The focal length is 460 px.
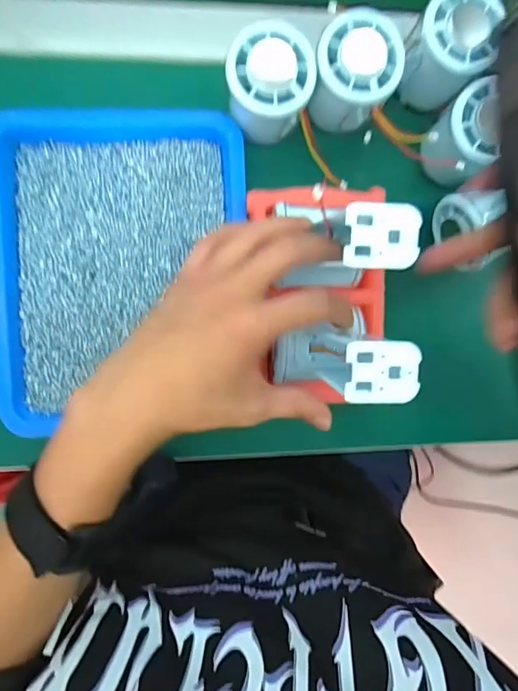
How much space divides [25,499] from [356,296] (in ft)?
0.749

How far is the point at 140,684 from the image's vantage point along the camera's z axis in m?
0.238

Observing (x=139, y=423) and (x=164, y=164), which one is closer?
(x=139, y=423)

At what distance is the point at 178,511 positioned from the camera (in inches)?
14.25

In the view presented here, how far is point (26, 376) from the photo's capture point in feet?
1.044

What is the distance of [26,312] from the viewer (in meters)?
0.317

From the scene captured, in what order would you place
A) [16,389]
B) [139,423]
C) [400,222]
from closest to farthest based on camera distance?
1. [400,222]
2. [139,423]
3. [16,389]

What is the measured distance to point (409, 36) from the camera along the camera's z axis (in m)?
0.327

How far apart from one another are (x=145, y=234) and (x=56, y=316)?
85 millimetres

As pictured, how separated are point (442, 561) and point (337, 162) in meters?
0.621

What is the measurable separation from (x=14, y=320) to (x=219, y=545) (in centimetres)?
22.8

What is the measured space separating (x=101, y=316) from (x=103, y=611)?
18.9cm

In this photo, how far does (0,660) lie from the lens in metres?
0.239

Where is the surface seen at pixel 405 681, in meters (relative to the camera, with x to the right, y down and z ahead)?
(0.075, 0.171, 0.233)

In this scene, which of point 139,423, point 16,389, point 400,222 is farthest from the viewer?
point 16,389

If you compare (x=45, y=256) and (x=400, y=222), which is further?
(x=45, y=256)

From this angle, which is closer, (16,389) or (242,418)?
(242,418)

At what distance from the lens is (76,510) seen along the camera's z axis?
0.232 metres

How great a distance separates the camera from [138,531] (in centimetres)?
34.3

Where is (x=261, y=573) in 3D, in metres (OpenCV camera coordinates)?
(0.002, 0.157, 0.316)

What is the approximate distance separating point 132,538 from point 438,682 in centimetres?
21.6

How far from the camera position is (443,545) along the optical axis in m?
0.698

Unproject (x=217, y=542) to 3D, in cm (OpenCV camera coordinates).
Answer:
(-3.3, 15.7, 36.3)
